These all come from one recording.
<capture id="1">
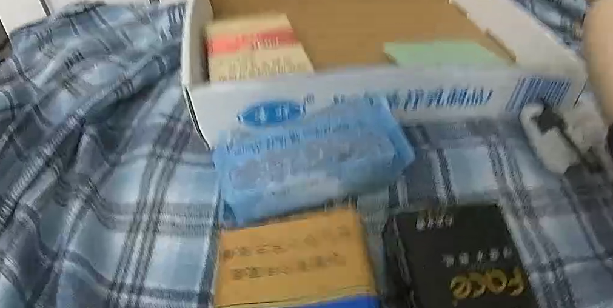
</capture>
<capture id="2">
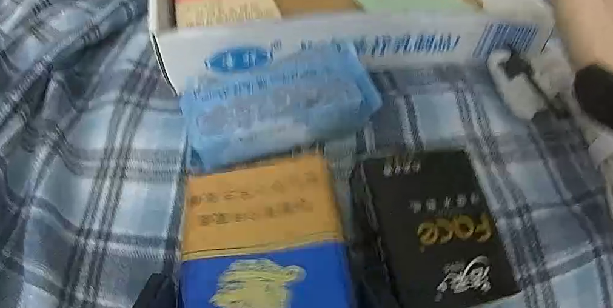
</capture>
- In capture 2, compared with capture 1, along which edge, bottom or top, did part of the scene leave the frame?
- top
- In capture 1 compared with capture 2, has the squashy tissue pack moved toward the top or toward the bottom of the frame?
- toward the bottom
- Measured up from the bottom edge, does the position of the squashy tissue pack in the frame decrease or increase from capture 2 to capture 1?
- decrease
